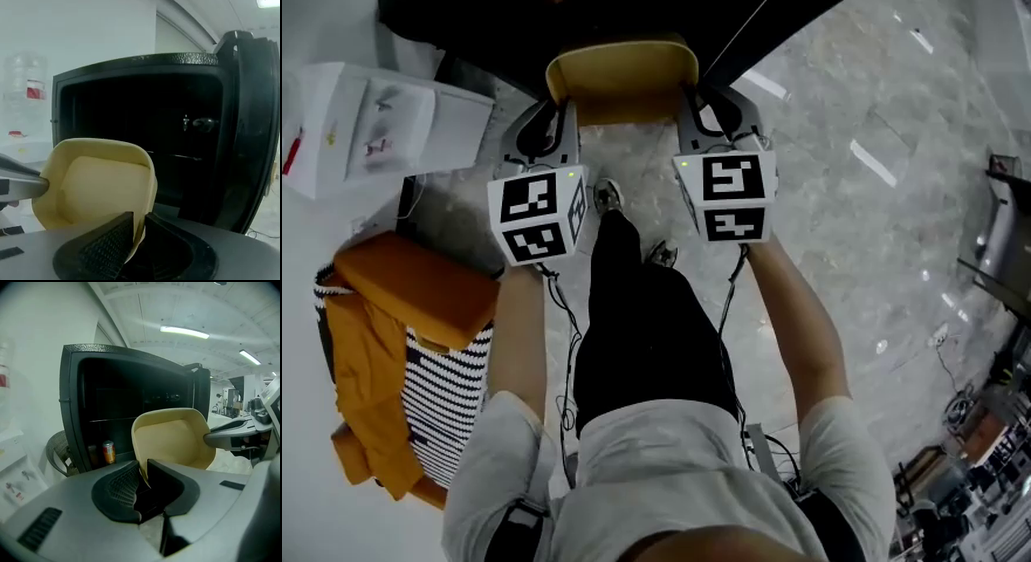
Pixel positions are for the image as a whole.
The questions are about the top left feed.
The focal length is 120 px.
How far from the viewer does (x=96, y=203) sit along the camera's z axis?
141 millimetres

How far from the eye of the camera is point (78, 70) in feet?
0.734

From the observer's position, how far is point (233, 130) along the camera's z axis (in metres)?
0.139

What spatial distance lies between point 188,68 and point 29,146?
2.387 feet

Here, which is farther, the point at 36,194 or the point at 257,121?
the point at 36,194

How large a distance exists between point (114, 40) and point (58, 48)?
48.5 centimetres

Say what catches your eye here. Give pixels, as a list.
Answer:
- fridge door (256,144)

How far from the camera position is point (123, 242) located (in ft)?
0.264

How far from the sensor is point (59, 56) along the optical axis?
748 millimetres

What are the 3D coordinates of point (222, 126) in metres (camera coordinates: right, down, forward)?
(0.111, -0.020, 0.152)

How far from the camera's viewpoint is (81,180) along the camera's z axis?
0.509 feet

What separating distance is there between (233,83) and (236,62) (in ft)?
0.087

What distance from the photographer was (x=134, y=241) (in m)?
0.093

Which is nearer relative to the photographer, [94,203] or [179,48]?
[94,203]

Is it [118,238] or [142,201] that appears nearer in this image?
[118,238]

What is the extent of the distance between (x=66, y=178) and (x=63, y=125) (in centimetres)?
15.9

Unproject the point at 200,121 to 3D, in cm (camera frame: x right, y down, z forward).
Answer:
(10.0, -3.1, 19.5)

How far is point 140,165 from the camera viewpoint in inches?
5.60
